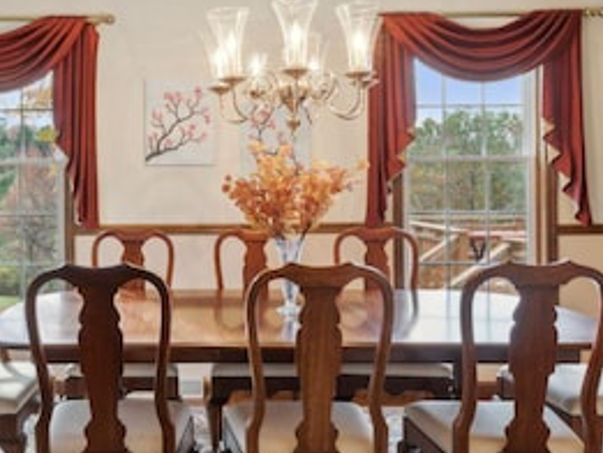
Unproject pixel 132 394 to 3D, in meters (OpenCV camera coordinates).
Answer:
(-0.81, 0.80, 3.50)

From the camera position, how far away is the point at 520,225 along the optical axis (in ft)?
16.0

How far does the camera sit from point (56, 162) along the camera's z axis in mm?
4451

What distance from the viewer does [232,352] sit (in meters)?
2.32

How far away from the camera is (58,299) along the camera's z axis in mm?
3046

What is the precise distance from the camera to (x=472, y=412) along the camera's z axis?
221 cm

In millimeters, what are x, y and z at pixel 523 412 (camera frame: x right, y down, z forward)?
(598, 521, 2239)

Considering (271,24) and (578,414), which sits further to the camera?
(271,24)

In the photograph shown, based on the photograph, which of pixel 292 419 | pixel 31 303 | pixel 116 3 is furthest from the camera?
pixel 116 3

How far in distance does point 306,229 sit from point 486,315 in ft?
2.37

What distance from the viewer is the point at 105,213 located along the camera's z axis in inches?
175

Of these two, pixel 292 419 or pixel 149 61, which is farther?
pixel 149 61

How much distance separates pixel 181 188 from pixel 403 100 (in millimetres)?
1396

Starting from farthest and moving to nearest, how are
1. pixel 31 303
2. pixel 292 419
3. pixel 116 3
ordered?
1. pixel 116 3
2. pixel 292 419
3. pixel 31 303

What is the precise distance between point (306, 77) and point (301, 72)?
0.39 ft

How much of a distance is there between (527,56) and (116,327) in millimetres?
3424

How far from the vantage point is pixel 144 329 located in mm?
2507

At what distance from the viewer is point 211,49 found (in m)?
2.97

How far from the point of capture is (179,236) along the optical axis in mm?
4504

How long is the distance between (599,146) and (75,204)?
3126mm

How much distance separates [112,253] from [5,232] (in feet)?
2.29

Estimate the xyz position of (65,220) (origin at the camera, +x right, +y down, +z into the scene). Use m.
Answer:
(-1.45, -0.04, 4.44)
